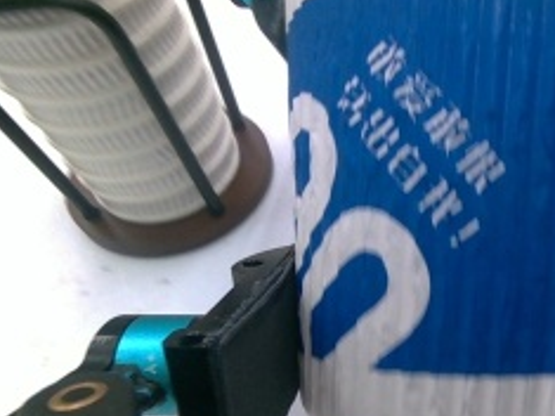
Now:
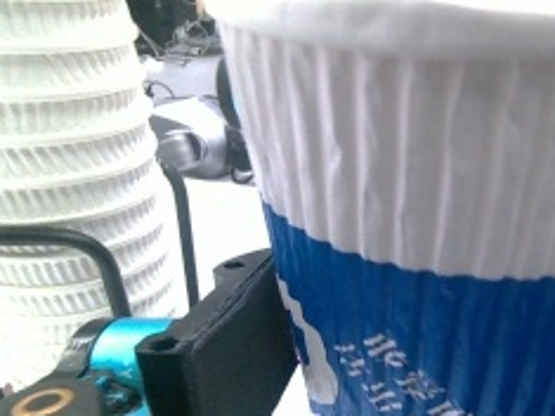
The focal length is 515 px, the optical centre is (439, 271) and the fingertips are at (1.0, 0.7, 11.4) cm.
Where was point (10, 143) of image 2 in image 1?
out of view
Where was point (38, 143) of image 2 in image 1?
out of view
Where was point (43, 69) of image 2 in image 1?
out of view
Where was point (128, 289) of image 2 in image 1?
[148, 61]
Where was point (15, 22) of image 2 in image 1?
out of view
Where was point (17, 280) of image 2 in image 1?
[31, 57]
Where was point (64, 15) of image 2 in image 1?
out of view
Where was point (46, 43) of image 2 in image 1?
out of view
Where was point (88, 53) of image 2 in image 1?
out of view
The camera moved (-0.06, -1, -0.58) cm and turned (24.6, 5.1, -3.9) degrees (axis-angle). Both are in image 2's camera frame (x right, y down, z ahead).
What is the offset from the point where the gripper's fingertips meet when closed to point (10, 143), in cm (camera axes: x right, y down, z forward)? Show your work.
Same point in image 1: out of view, so can't triangulate
Estimated depth ≈ 16.8 cm
Right of the camera ≈ -14.2 cm
Down from the camera ≈ -4.2 cm
From the fingertips = (right, down, depth) - fingertips = (-14.2, -4.2, 16.8) - (1.0, 0.7, 11.4) = (-15.2, -4.9, 5.4) cm
Between the fingers? no
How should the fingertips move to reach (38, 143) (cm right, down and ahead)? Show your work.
Same point in image 1: out of view, so can't triangulate
Estimated depth ≈ 17.1 cm
Right of the camera ≈ -13.5 cm
Down from the camera ≈ -4.3 cm
From the fingertips = (right, down, depth) - fingertips = (-13.5, -4.3, 17.1) - (1.0, 0.7, 11.4) = (-14.5, -5.0, 5.7) cm
Between the fingers? no
